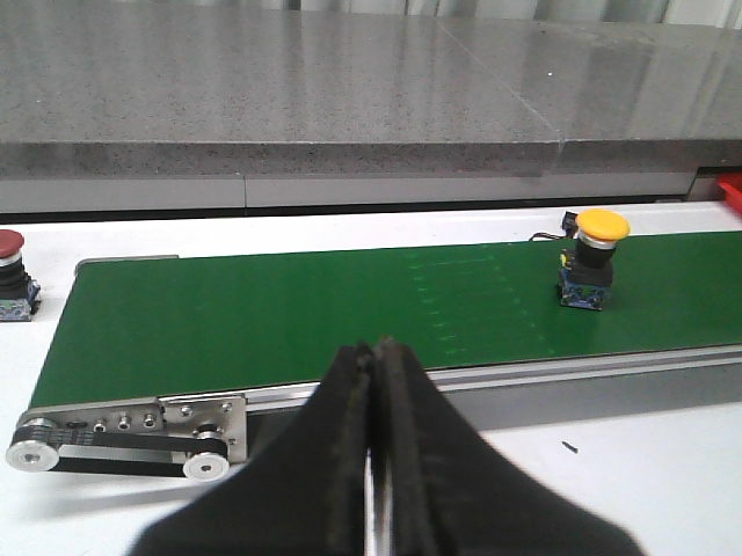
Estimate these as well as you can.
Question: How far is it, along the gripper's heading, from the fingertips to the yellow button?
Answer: Approximately 325 mm.

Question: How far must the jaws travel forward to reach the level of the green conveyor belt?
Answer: Approximately 271 mm.

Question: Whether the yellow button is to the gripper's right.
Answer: Yes.

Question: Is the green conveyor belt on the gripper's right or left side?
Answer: Left.

